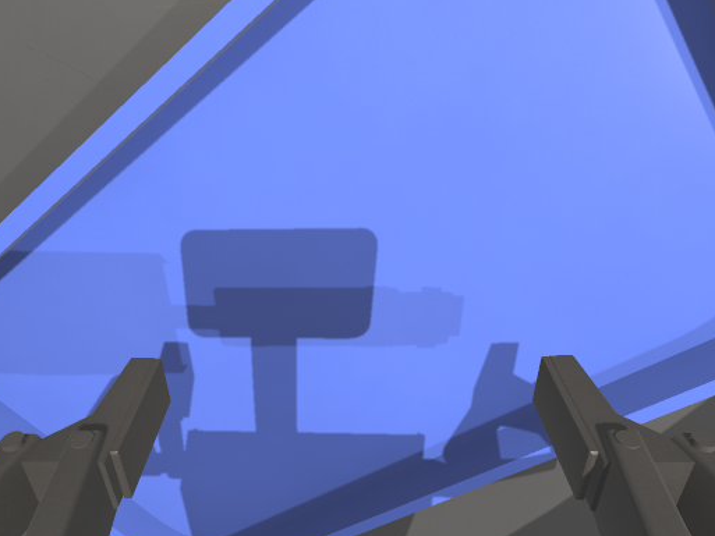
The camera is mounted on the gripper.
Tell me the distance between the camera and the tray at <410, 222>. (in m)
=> about 0.157 meters
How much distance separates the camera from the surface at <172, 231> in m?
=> about 0.162 meters
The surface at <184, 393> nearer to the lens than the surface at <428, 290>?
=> no
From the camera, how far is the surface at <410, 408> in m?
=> about 0.192 meters
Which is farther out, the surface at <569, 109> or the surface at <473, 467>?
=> the surface at <473, 467>
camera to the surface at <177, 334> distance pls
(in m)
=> about 0.181 meters
